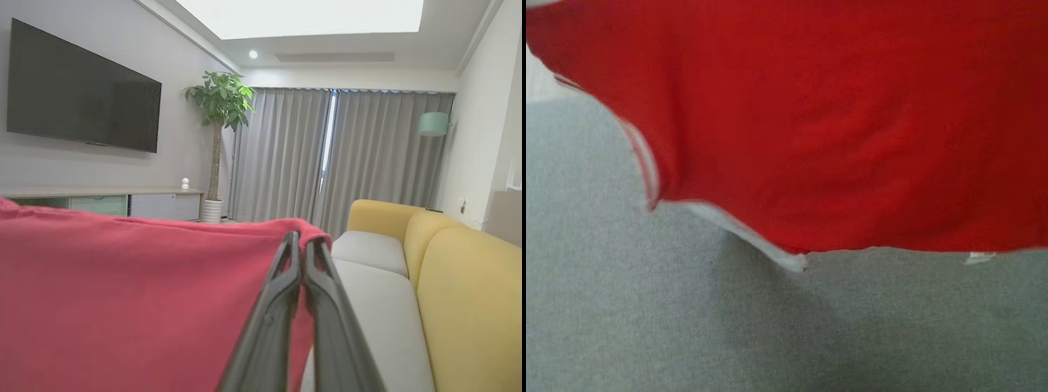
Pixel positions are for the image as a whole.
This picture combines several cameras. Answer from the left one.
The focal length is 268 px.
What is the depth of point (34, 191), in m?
1.702
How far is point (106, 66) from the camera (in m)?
2.117
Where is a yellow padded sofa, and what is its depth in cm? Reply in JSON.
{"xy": [495, 304], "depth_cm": 53.3}
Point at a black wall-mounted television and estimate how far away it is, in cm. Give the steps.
Pixel: (83, 87)
Edges: (75, 142), (89, 51)
Span in pixels = sqrt((89 - 75)^2 + (142 - 51)^2) = 92 px
Real span: about 70.8 cm
Depth = focal length * real span / span in pixels = 268 * 70.8 / 92 = 206.2 cm
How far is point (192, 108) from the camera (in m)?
3.206
